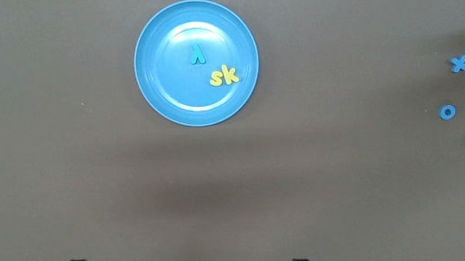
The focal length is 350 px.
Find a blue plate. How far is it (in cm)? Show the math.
Position in the image: (195, 52)
Edges: (196, 0), (196, 126)
Apparent span = 126 − 0 = 126 px
True span ≈ 19.7 cm
Depth = focal length × true span / apparent span = 350 × 19.7 / 126 = 54.7 cm
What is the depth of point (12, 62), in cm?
56.7
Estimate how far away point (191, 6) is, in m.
0.54
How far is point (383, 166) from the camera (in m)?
0.60
